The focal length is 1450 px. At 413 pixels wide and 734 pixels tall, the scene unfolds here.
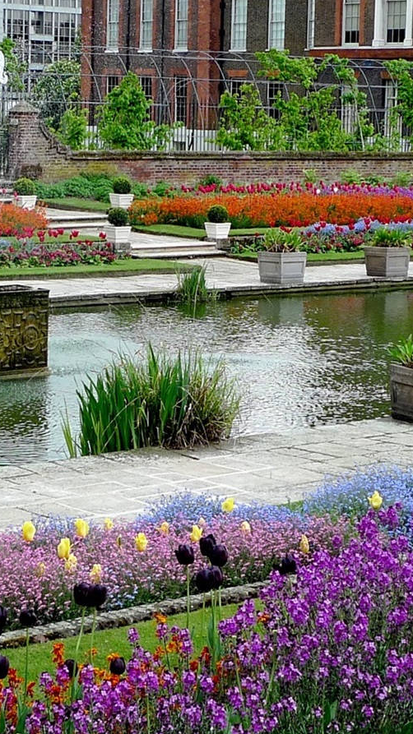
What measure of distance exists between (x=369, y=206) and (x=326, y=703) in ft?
82.8

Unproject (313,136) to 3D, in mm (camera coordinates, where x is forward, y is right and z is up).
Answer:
(39214, 2896, 6255)

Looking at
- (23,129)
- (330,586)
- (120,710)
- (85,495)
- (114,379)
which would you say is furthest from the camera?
(23,129)

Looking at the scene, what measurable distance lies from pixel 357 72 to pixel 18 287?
1406 inches

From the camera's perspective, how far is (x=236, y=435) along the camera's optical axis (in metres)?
11.6

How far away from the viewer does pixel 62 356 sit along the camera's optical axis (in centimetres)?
1522

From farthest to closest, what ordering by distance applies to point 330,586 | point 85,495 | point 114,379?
point 114,379 → point 85,495 → point 330,586

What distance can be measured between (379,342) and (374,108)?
3083 centimetres

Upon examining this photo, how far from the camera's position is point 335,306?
2020 cm

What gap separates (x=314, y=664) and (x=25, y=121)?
29661 mm

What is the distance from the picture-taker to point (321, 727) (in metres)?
4.92

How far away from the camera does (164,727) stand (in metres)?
4.66

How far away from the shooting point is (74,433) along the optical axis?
11.5m

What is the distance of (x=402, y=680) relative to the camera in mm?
5256

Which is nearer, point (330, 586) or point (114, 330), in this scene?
point (330, 586)

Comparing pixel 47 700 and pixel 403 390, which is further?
pixel 403 390

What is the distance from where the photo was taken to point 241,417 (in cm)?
1232

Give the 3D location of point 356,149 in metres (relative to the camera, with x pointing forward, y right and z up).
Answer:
(40.69, 4.23, 6.14)

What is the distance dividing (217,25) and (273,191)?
23690 mm

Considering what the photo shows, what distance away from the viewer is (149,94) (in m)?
56.1

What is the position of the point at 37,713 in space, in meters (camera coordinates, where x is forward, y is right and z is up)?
(4.55, -0.52, -1.07)

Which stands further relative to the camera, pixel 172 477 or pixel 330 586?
pixel 172 477

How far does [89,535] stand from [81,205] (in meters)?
24.4
